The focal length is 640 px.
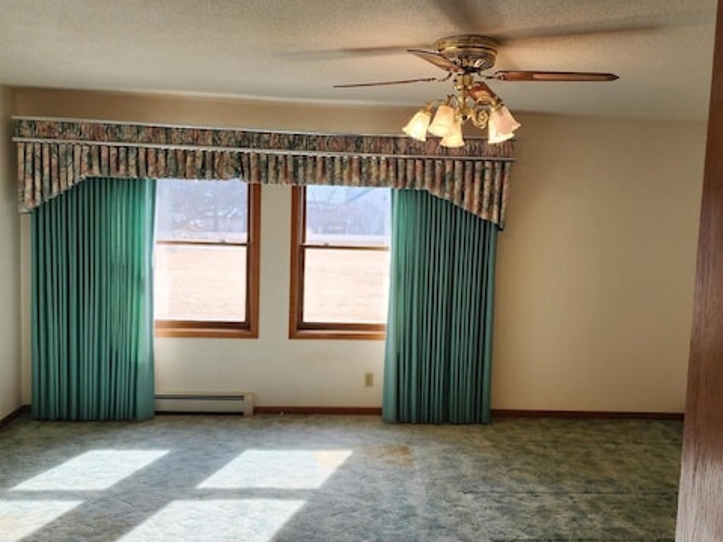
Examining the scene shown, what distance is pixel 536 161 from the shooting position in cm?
472

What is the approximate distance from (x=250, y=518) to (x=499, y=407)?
2.35 m

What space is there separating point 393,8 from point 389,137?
7.01 feet

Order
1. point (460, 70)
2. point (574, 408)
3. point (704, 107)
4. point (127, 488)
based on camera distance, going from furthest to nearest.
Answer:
point (574, 408) → point (704, 107) → point (127, 488) → point (460, 70)

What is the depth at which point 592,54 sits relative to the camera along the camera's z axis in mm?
2925

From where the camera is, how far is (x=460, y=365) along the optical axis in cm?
472

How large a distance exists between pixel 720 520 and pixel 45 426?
177 inches

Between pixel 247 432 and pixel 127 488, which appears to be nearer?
pixel 127 488

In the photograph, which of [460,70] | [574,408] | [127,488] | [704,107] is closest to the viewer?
[460,70]

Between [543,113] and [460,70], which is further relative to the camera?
[543,113]

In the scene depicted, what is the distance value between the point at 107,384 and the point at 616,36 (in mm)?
3880

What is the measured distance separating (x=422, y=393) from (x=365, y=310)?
755 mm

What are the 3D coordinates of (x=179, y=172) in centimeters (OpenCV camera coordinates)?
(-125, -68, 436)

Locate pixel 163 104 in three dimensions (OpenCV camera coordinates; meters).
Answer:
(-1.39, -1.17, 4.46)

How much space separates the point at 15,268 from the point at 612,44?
4.00 m

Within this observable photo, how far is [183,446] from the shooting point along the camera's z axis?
4.13 meters

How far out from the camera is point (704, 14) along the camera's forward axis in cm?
228

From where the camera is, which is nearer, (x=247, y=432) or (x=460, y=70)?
(x=460, y=70)

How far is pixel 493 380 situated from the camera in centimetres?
487

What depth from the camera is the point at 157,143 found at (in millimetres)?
4312

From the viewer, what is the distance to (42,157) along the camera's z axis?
4256mm

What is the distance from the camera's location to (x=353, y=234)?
15.8 feet

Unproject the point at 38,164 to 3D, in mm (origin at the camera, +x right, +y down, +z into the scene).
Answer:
(-2174, -714, 4259)
